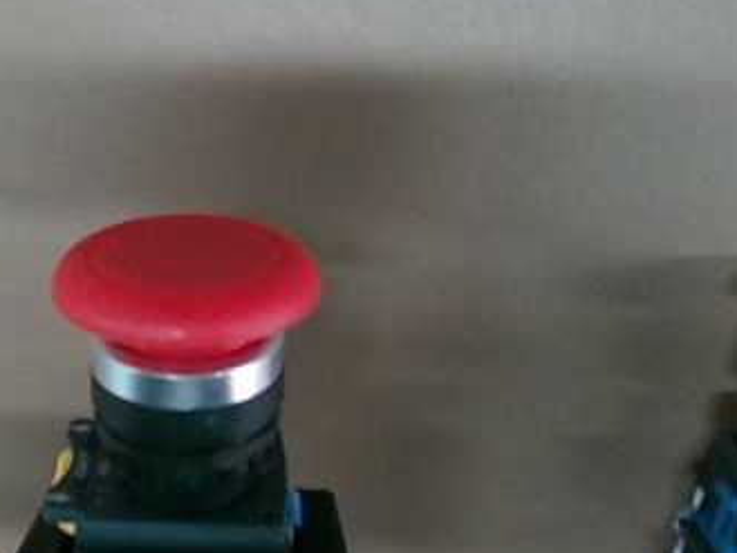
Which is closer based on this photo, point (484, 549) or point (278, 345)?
point (278, 345)

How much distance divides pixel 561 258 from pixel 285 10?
0.252ft

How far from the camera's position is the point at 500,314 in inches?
7.50

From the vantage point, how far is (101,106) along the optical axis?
0.175m

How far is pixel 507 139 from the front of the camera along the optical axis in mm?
180

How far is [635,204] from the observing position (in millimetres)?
185

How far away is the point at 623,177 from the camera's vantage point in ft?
0.600

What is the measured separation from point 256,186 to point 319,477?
69mm

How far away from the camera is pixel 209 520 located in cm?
13.0

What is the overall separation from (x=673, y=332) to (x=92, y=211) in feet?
0.413

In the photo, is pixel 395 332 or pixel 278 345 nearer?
pixel 278 345

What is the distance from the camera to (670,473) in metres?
0.202

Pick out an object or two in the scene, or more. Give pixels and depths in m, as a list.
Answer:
- red button [184, 350]: 0.119 m

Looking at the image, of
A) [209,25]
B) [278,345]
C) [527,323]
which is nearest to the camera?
[278,345]

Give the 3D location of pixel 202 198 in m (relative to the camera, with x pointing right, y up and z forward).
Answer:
(-0.035, 0.017, 0.181)

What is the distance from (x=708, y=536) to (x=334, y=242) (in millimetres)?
98

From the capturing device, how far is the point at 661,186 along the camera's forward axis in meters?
0.184

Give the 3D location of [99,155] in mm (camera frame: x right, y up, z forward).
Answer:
(-57, 26, 178)
